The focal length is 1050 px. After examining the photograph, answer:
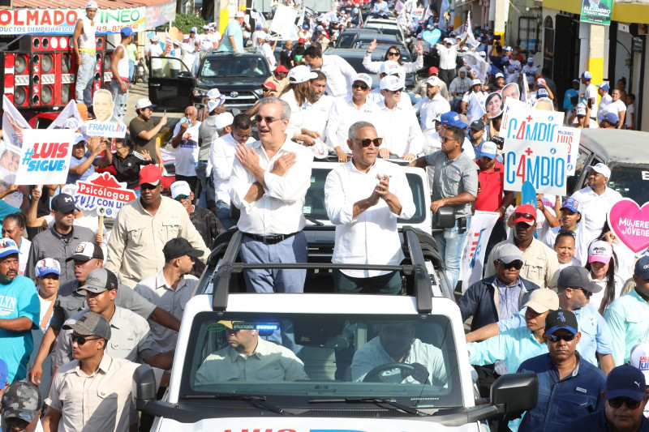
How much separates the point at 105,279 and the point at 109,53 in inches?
538

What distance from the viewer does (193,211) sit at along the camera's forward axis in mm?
10375

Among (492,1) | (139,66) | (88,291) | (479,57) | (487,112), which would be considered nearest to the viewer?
(88,291)

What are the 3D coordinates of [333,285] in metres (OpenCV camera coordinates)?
(0.06, 0.46, 6.98)

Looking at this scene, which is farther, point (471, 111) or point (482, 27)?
point (482, 27)

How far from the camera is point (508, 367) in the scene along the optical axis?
23.3 feet

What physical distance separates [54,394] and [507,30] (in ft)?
154

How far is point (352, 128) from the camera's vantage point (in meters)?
7.01

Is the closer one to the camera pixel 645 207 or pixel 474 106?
pixel 645 207

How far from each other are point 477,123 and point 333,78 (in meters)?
2.36

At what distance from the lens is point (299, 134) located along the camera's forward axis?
34.1 ft

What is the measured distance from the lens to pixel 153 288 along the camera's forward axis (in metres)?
8.12

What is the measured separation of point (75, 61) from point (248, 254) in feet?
41.6

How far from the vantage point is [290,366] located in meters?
5.35

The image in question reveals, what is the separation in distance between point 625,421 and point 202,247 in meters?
4.65

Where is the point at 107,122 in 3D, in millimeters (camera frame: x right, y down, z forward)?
(-2702, -1162, 13094)

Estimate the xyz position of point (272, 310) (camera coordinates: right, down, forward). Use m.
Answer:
(-0.26, 0.49, 5.39)

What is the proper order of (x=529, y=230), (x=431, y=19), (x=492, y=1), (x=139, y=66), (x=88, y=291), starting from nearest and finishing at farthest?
(x=88, y=291) < (x=529, y=230) < (x=139, y=66) < (x=492, y=1) < (x=431, y=19)

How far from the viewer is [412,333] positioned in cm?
538

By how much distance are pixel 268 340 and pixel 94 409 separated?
152cm

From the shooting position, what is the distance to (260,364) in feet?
17.5

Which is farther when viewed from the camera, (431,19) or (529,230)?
(431,19)

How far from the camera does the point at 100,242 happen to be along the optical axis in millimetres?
9836
